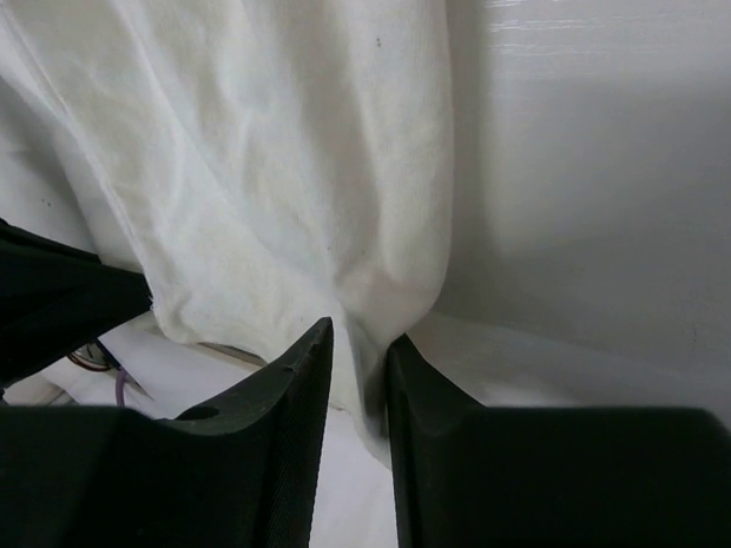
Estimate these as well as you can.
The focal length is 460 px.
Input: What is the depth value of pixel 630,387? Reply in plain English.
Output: Estimated at 126 mm.
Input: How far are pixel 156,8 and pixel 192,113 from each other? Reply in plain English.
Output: Roughly 27 mm.
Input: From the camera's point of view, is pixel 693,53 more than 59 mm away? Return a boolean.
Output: true
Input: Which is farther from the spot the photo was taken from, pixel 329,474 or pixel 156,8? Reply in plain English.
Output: Looks like pixel 329,474.
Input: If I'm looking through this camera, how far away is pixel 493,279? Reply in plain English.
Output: Around 129 mm.
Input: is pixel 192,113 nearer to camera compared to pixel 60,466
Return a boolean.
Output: false
